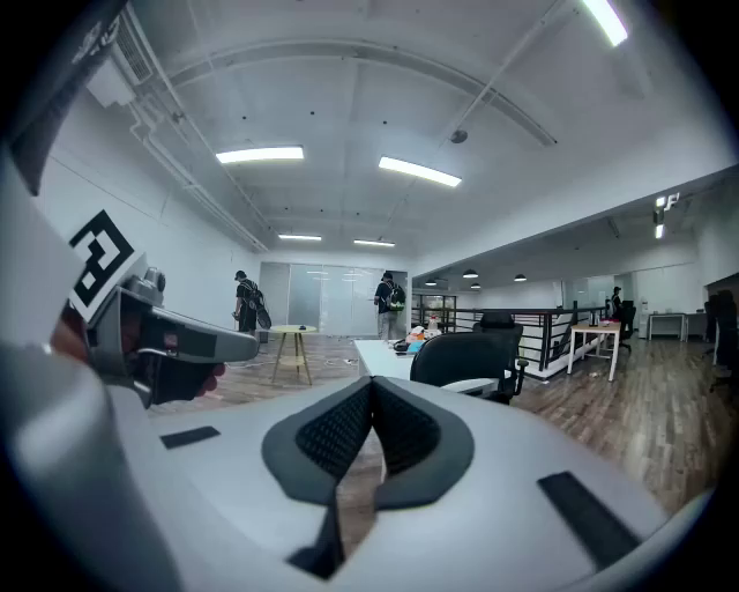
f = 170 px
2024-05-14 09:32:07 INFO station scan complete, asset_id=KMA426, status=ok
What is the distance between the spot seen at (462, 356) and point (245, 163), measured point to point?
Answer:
About 4.81 m
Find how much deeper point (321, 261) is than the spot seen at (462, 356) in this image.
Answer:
About 5.41 m
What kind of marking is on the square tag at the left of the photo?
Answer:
It has a blocky black and white pattern, like a printed marker tag.
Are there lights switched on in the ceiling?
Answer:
Yes, several ceiling lights are on.
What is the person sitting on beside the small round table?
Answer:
Nobody is sitting there; the person near the small round table is standing.
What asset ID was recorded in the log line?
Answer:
The asset ID recorded is KMA426.
